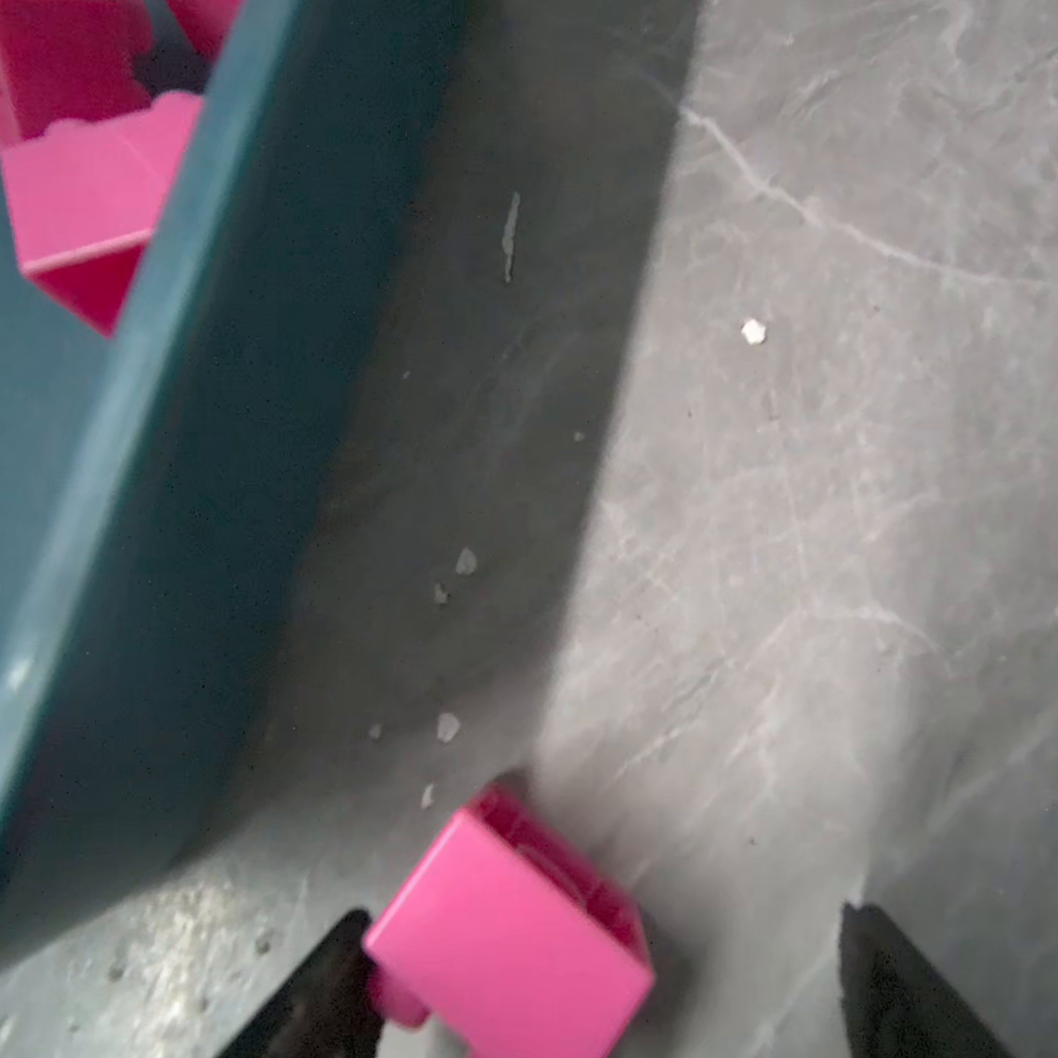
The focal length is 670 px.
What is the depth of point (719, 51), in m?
0.144
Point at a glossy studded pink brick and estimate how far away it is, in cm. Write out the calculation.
Pixel: (507, 939)
Edges: (409, 878), (610, 1048)
Apparent span = √((610 − 409)² + (1048 − 878)²) = 263 px
True span ≈ 3.2 cm
Depth = focal length × true span / apparent span = 670 × 3.2 / 263 = 8.2 cm
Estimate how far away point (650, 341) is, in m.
0.131
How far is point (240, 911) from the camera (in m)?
0.110
